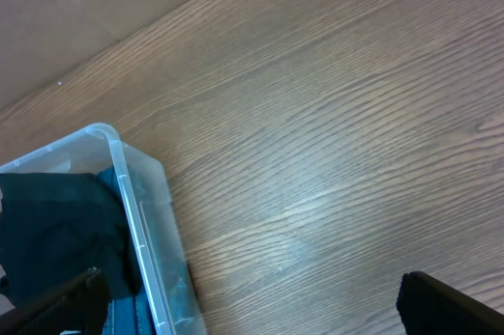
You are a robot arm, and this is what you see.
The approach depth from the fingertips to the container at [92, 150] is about 12 inches.
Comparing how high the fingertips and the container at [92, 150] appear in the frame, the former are lower.
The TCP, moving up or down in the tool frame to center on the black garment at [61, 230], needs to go 6 inches down.
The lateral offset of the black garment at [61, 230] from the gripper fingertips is 9 inches to the left.
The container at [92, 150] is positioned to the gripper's left.
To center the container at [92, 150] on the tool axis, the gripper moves 8 inches to the left and 3 inches down.
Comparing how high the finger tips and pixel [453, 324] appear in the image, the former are higher.
